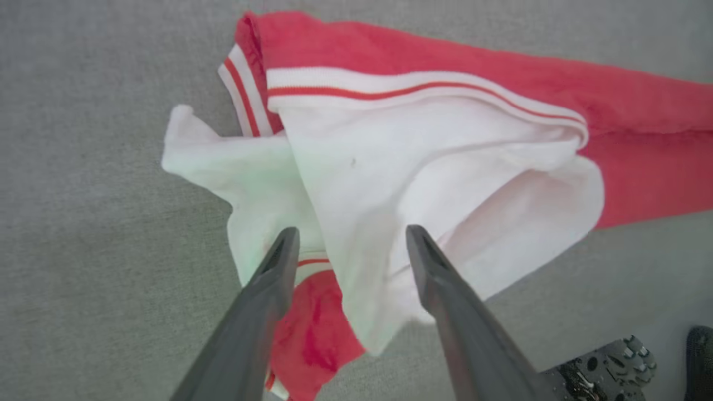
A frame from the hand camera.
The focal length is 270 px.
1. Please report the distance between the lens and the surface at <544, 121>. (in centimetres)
17.1 cm
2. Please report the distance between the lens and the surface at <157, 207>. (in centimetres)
14.3 cm
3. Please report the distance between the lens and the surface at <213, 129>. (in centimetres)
14.5 cm
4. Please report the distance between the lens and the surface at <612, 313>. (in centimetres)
20.6 cm
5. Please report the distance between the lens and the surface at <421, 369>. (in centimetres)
17.9 cm
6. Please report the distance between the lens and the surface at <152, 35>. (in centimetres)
13.7 cm
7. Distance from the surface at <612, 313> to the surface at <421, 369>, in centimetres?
16.5 cm
